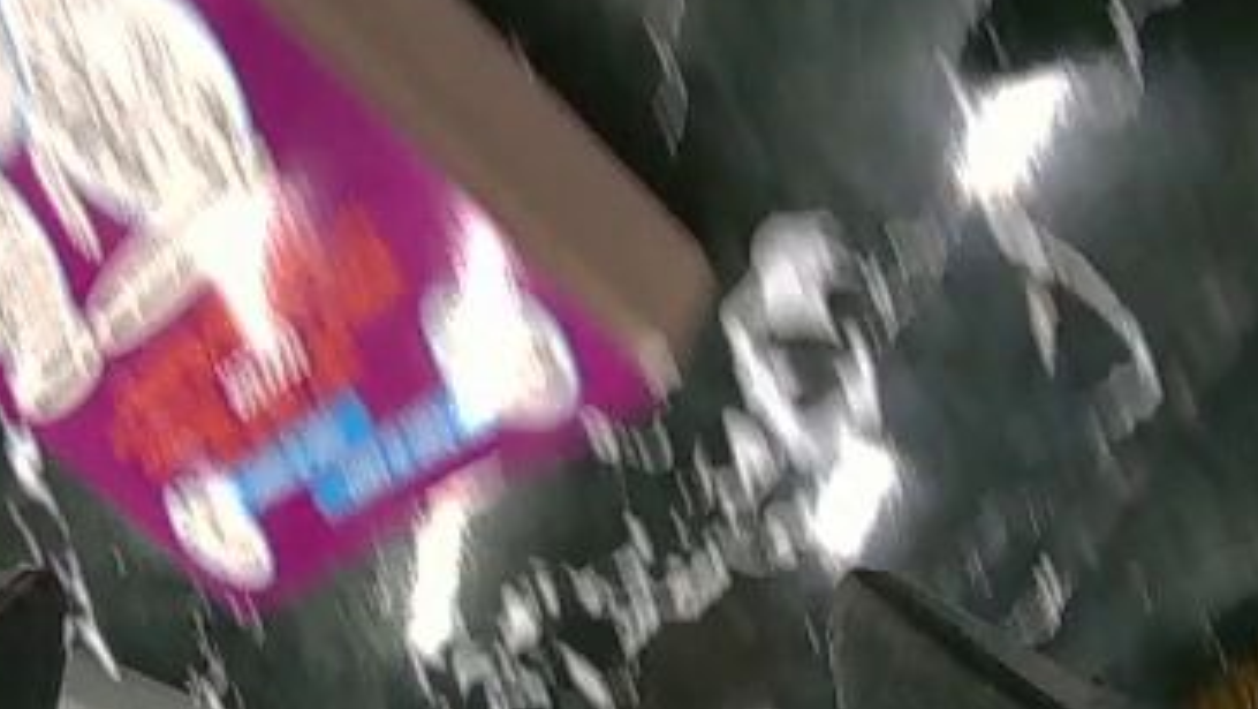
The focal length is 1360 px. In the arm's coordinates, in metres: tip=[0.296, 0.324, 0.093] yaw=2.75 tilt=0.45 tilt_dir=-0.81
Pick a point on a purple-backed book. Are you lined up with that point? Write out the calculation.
Purple-backed book: at (43, 43)
Where the gripper would land: (610, 316)
Offset right in the picture ≈ -0.084 m
Offset up in the picture ≈ 0.029 m
Picture right, in the arm's axes = (cos(yaw), sin(yaw)) = (cos(2.75), sin(2.75)) = (-0.924, 0.382)
Picture up, in the arm's axes = (-sin(yaw), cos(yaw)) = (-0.382, -0.924)
Move = offset right * picture right + offset up * picture up = -0.084 * (-0.924, 0.382) + 0.029 * (-0.382, -0.924) = (0.067, -0.059) m
New position = tip + move = (0.296, 0.324) + (0.067, -0.059) = (0.363, 0.265) m
Distance to move = sqrt(0.067^2 + (-0.059)^2) = 0.089 m
Lined up (within 0.02 m)? 0.089 >= 0.02, so no
